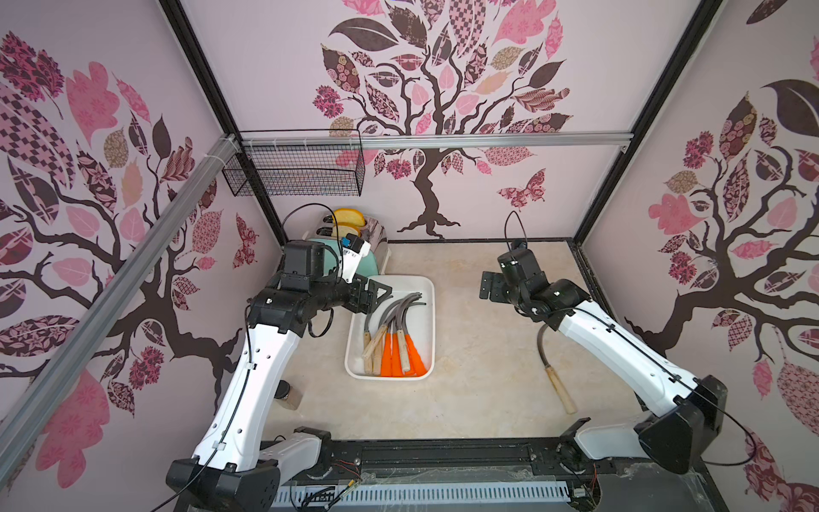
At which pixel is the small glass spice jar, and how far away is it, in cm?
(289, 397), 78.7 cm
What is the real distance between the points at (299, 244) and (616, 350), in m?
0.52
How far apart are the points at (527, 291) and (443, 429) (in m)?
0.47
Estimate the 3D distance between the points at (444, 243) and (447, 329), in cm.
38.8
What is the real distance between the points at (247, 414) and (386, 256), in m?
0.79
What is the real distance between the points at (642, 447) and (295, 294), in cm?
57.7
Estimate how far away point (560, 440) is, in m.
0.69
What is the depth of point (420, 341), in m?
0.95
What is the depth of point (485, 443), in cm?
78.5
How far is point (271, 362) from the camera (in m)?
0.43
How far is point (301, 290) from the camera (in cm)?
51.7
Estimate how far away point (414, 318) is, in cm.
101.6
